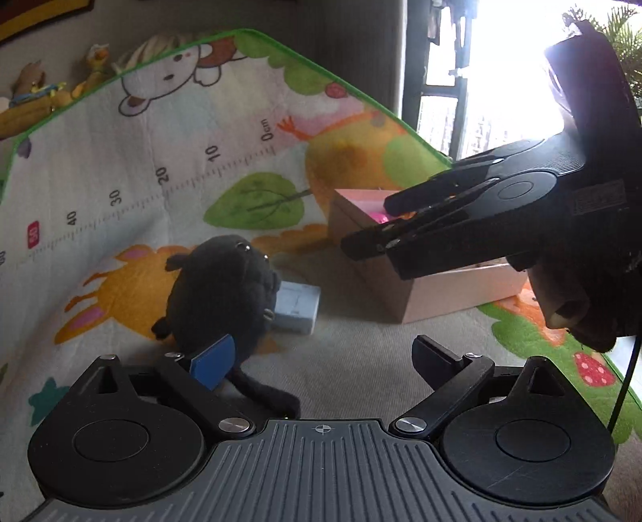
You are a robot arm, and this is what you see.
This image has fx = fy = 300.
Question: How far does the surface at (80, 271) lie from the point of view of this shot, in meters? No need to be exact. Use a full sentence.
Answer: In this image, the depth of the surface at (80, 271) is roughly 0.36 meters.

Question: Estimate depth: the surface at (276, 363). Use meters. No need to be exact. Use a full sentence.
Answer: In this image, the depth of the surface at (276, 363) is roughly 0.21 meters.

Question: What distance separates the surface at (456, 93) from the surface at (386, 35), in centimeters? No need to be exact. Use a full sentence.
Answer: The surface at (456, 93) and the surface at (386, 35) are 227 centimeters apart.

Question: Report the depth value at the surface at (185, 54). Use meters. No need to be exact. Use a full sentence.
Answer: The surface at (185, 54) appears at a camera distance of 0.44 meters.

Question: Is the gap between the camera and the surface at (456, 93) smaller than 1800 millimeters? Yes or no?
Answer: no

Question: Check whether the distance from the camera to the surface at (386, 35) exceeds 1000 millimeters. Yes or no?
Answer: no

